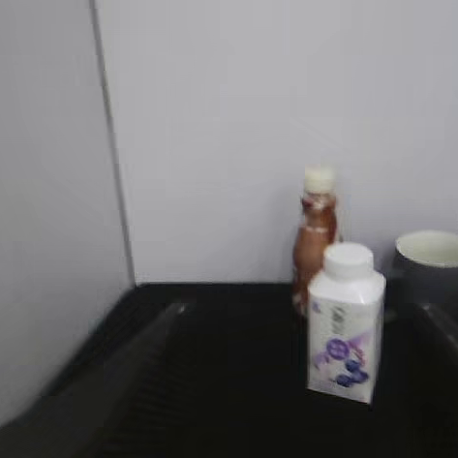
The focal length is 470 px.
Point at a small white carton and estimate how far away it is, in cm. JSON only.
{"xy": [345, 323], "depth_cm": 38.6}
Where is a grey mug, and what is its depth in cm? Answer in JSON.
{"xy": [435, 269], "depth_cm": 48.3}
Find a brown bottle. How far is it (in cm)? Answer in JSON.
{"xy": [316, 238], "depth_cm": 51.0}
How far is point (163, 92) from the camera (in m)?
0.557
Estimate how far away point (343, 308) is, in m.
0.383
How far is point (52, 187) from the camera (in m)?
0.454
